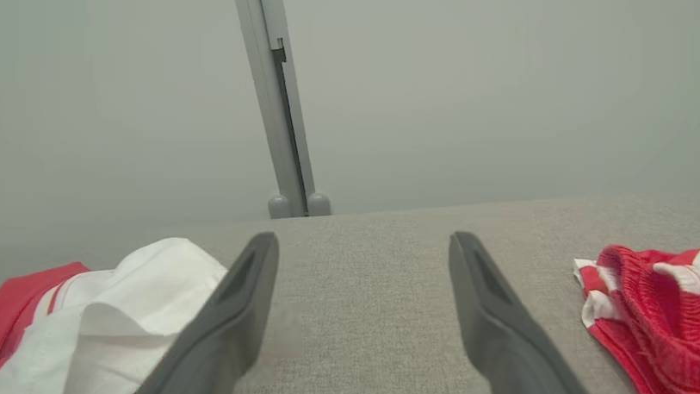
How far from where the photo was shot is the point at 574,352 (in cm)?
23.9

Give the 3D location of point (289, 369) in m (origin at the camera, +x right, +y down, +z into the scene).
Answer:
(-0.036, 0.102, 0.248)

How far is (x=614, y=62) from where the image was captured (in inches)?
24.48

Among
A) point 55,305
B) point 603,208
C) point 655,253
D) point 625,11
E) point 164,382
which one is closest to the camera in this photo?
point 164,382

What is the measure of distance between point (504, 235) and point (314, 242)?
166mm

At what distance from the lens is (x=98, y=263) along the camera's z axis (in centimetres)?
39.3

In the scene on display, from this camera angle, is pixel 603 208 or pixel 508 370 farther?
pixel 603 208

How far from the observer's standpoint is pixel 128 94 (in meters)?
0.697

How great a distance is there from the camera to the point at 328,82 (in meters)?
0.668

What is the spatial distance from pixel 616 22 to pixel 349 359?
0.619 meters

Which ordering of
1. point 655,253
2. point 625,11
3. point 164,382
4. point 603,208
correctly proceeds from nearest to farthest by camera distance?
1. point 164,382
2. point 655,253
3. point 603,208
4. point 625,11

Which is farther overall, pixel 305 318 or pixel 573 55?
pixel 573 55

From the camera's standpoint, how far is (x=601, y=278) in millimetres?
256

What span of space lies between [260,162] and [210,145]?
0.289 feet

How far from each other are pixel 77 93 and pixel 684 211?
840mm

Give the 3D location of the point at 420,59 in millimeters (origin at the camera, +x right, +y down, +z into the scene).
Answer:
(105, -207, 641)

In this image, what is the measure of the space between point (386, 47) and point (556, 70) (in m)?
0.258

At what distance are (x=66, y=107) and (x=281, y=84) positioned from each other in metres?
0.364

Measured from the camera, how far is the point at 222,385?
0.071m

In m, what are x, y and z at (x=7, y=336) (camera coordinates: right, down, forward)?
(-0.179, 0.073, 0.217)

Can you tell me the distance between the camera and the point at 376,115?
0.687 meters

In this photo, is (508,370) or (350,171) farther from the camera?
(350,171)

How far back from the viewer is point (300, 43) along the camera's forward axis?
64.5 centimetres
